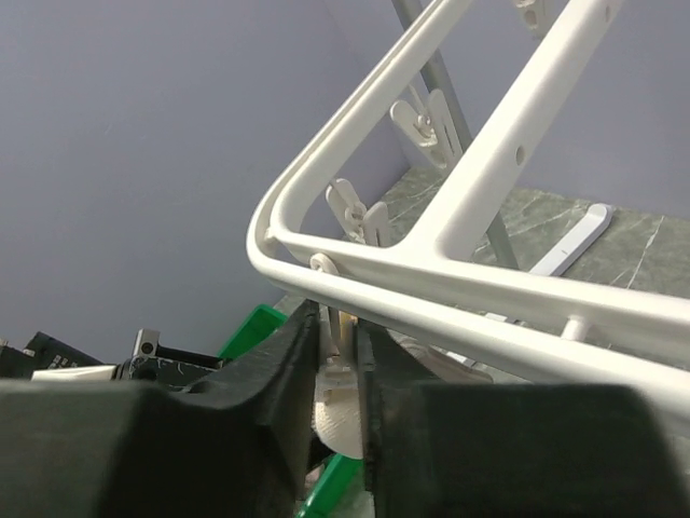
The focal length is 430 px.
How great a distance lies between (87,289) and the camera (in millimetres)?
718

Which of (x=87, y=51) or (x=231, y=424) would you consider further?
(x=87, y=51)

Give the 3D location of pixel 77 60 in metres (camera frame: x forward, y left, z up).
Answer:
(0.626, 0.412, 0.292)

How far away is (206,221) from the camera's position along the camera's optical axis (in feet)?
2.619

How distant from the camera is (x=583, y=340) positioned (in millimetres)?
83

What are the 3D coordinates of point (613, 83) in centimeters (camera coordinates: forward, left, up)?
(51.0, -31.8, 21.1)

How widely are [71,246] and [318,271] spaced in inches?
28.25

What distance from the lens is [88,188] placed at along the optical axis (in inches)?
26.71

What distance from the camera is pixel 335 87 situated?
866mm

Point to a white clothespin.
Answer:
(337, 434)

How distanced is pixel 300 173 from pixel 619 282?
21.28 inches

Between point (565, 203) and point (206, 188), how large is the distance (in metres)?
0.627

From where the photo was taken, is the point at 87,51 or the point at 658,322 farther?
the point at 87,51

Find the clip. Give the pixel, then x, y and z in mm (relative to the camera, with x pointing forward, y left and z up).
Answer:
(345, 350), at (129, 2, -28)

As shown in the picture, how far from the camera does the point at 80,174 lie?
2.188 feet

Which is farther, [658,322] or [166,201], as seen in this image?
[166,201]

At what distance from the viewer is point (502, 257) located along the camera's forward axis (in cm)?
53.9

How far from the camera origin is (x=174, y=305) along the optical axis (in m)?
0.809

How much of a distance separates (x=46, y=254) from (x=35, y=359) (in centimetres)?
53.5
